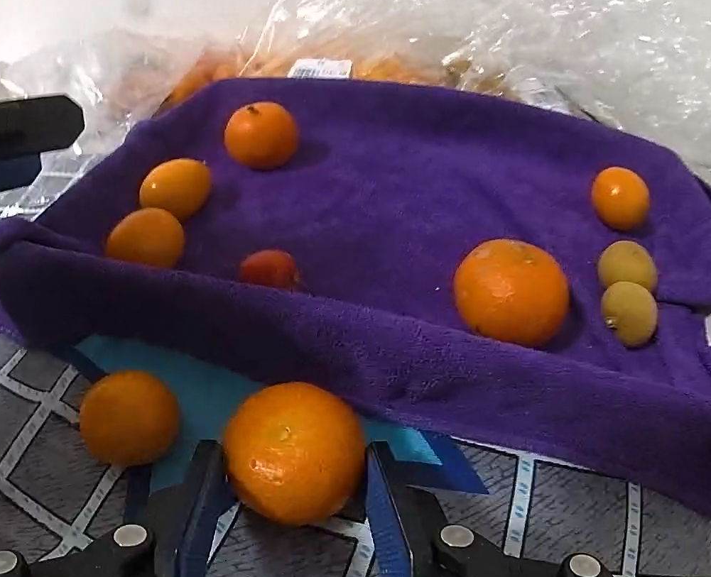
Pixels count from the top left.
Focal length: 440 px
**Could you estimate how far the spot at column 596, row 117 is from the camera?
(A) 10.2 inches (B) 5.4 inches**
A

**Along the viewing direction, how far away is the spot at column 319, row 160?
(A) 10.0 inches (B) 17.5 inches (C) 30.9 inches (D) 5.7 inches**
A

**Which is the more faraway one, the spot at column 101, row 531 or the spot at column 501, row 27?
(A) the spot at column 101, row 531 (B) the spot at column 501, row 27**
B

